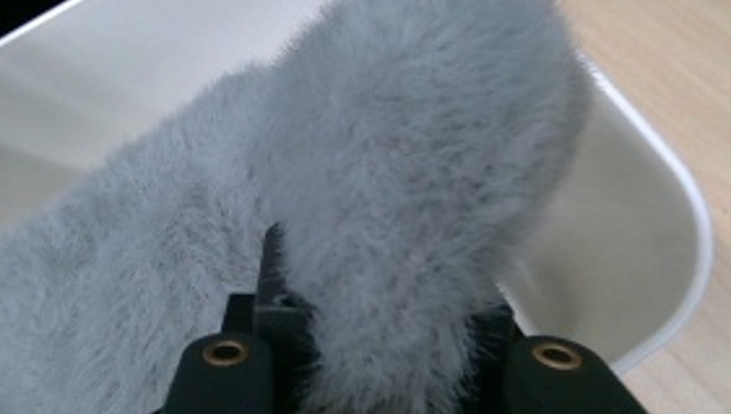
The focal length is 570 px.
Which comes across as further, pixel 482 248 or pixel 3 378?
pixel 3 378

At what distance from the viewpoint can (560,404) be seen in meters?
0.07

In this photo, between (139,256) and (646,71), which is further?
(646,71)

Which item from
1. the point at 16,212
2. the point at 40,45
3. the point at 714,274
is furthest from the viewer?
the point at 16,212

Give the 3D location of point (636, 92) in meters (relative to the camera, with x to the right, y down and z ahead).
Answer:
(0.120, -0.051, 0.270)

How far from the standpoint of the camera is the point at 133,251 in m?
0.14

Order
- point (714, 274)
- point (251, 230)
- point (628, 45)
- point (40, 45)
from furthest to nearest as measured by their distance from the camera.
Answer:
point (628, 45) > point (714, 274) > point (40, 45) > point (251, 230)

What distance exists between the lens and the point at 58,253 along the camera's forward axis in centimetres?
15.4

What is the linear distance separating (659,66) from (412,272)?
0.24 meters

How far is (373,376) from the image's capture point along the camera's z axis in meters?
0.08

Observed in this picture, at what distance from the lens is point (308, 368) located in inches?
3.19

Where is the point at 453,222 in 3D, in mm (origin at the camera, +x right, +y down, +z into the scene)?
(12, 2, 81)

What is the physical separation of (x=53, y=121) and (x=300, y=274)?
7.98 inches

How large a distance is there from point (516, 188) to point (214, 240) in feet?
0.26

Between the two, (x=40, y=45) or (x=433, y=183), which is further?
(x=40, y=45)

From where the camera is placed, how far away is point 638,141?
160 mm

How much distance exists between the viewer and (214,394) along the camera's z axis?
0.06 meters

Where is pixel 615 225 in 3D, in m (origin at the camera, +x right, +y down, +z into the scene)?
(0.077, 0.006, 0.186)

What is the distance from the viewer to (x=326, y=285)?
0.08 meters

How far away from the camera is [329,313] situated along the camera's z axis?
8.1 cm

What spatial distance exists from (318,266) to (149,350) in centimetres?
6.3

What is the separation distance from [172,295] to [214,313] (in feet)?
0.04

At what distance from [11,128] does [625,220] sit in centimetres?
23.9
